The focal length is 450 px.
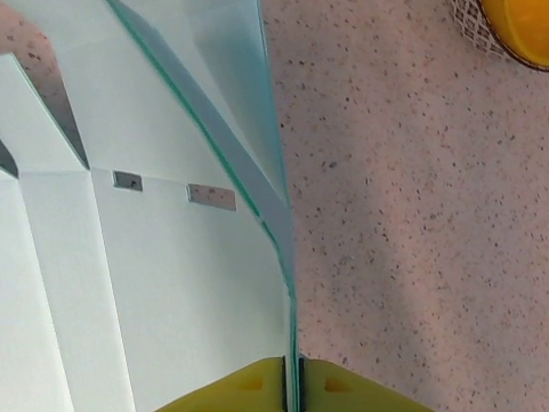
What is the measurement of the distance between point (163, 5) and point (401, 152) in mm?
184

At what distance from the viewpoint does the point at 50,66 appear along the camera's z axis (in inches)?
9.07

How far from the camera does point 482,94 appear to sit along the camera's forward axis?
0.30 m

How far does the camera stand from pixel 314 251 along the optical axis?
0.29 m

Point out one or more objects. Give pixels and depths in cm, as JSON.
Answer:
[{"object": "orange bowl", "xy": [546, 2], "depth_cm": 25.8}]

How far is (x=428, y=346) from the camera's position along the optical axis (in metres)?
0.32

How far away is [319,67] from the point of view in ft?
0.89

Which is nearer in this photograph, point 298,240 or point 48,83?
point 48,83

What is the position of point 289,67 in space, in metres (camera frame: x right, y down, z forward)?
(0.009, -0.081, 0.266)

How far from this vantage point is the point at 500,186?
320mm

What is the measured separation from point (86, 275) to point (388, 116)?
7.94 inches

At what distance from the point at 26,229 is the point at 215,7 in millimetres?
136

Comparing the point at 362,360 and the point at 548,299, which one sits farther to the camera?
the point at 548,299

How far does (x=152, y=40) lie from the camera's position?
0.524ft

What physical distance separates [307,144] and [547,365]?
286 mm

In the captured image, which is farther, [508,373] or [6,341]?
[508,373]

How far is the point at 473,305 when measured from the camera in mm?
329

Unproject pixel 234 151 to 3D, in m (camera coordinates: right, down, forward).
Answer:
(-0.014, -0.019, 0.156)
